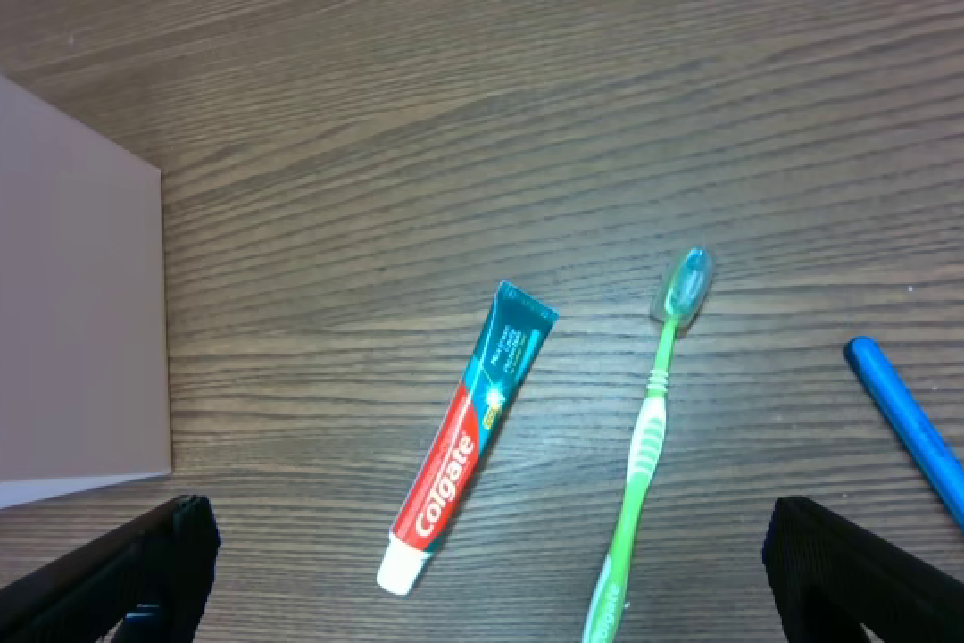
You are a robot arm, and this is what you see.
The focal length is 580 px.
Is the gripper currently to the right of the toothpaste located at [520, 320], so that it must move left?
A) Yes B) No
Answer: B)
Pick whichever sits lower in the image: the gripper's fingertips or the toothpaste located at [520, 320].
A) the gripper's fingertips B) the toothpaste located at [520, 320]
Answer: A)
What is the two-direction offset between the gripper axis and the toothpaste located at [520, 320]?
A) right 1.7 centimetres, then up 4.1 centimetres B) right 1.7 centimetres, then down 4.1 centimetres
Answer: B)
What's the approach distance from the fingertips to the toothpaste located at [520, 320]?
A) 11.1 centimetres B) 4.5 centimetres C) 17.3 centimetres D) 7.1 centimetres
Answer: C)
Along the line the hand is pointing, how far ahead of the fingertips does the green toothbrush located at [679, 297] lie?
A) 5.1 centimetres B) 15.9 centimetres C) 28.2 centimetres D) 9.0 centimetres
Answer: B)
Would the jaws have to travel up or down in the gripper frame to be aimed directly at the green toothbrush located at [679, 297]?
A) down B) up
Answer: A)
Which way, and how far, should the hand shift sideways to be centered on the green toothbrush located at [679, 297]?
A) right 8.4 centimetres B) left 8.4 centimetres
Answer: A)
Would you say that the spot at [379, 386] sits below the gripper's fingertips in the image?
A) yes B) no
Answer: B)
